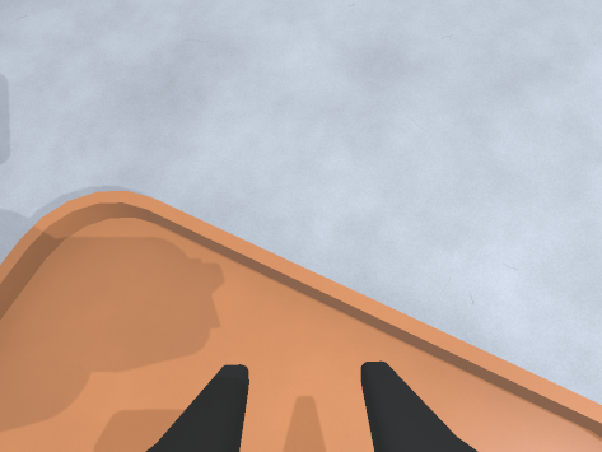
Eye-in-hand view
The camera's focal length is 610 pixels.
Prompt: Would you say the surface at [582, 112] lies more than 47 centimeters from where the camera is?
Response: No.

Prompt: Find the distance between the surface at [301, 52] and the camera.
Response: 30.7 centimeters.

Prompt: From where this photo was taken, how far away is the surface at [321, 390]?
Response: 23.0 centimeters.

Prompt: Depth reading at the surface at [587, 9]?
Response: 29.9 centimeters.

Prompt: Report the depth value at the surface at [218, 363].
Response: 23.9 centimeters.

Prompt: Report the depth value at the surface at [511, 122].
Response: 27.6 centimeters.

Prompt: What depth does the camera see the surface at [343, 234] at?
Response: 26.0 centimeters.

